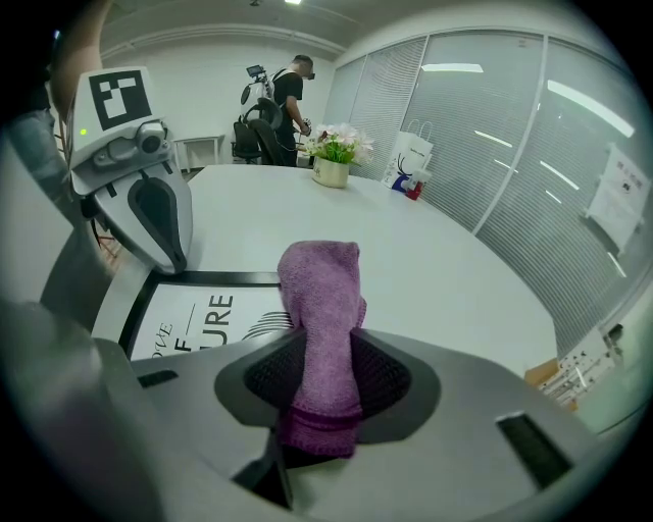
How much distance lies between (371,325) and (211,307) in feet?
0.479

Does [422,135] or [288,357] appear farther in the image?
[422,135]

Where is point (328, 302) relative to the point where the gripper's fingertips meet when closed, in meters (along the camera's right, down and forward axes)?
(0.006, -0.020, 0.003)

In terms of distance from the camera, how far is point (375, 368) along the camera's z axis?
0.074 meters

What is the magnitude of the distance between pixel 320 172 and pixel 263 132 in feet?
1.324

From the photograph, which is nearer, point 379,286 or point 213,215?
point 379,286

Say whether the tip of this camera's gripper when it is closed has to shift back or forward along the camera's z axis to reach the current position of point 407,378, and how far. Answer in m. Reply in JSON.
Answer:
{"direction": "back", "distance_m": 0.056}

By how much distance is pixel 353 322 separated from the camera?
10.5 centimetres

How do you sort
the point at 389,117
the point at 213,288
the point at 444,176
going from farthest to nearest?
the point at 389,117 → the point at 444,176 → the point at 213,288

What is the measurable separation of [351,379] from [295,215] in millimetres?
249

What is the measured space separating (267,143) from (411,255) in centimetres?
73.9

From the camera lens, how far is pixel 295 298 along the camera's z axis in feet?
0.386

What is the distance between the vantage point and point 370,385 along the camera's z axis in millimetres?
75

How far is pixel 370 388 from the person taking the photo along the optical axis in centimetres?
7.4

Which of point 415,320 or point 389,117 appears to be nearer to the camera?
point 415,320

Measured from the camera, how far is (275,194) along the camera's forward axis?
0.328 m

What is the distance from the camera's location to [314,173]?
47.1cm

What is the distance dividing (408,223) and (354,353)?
0.370 metres

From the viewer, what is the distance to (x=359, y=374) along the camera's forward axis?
86 millimetres

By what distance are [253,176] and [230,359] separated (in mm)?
485

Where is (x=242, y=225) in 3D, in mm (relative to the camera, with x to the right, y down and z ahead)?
(-129, -46, 210)

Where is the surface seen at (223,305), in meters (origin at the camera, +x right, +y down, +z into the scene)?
(-0.090, 0.042, 0.114)

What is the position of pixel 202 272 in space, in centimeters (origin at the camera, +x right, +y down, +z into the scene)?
(-12.5, 1.6, 12.8)

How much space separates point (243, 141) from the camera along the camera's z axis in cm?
219.3

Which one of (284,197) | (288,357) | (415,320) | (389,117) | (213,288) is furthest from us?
(389,117)

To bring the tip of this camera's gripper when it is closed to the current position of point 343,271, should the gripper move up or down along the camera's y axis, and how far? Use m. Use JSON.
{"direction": "up", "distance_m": 0.041}

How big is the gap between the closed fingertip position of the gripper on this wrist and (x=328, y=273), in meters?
0.043
